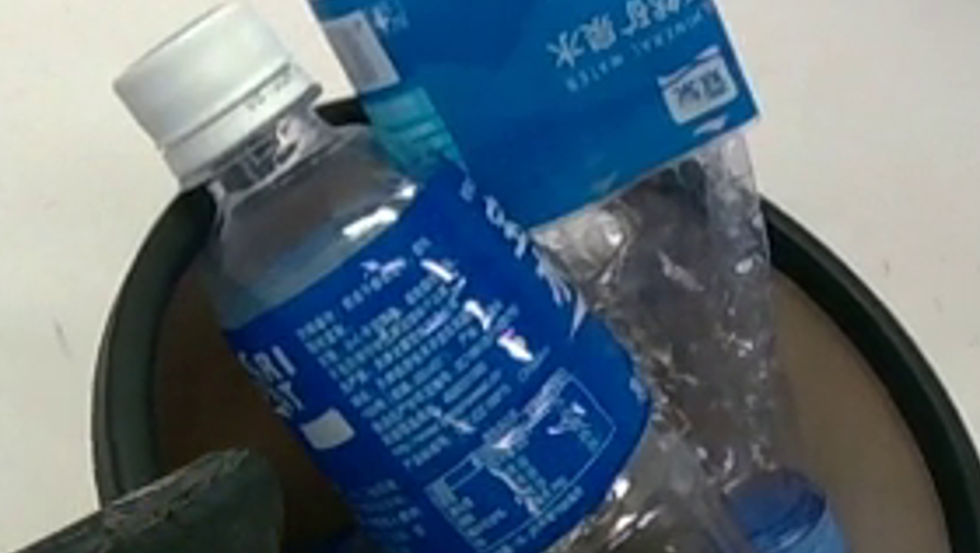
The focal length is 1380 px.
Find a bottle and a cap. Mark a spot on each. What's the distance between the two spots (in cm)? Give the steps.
Bottle: at (428, 355), depth ~ 25.4 cm
Cap: at (225, 75), depth ~ 25.0 cm
Difference across the image ~ 6.3 cm
Depth difference = 25.4 - 25.0 = 0.4 cm
Total distance = sqrt(difference across the image**2 + depth difference**2) = sqrt(6.3**2 + 0.4**2) = 6.3 cm
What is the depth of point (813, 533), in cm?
34.3
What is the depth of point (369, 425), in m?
0.26
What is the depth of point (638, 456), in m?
0.28
